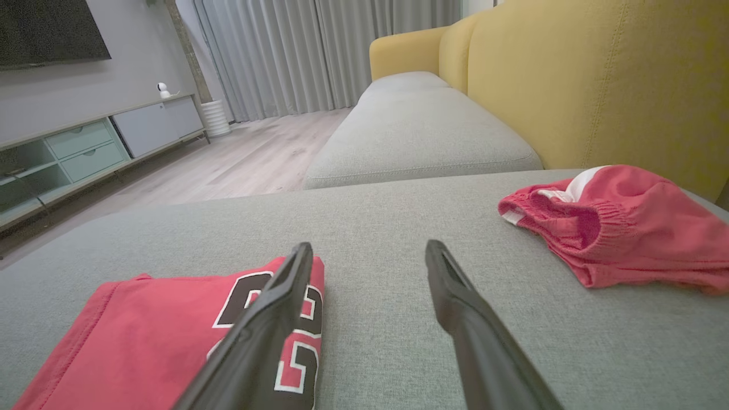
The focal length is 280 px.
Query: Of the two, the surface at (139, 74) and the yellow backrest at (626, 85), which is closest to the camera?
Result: yellow backrest at (626, 85)
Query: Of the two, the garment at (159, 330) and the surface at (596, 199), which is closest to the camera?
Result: garment at (159, 330)
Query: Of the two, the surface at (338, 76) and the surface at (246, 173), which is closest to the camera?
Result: surface at (246, 173)
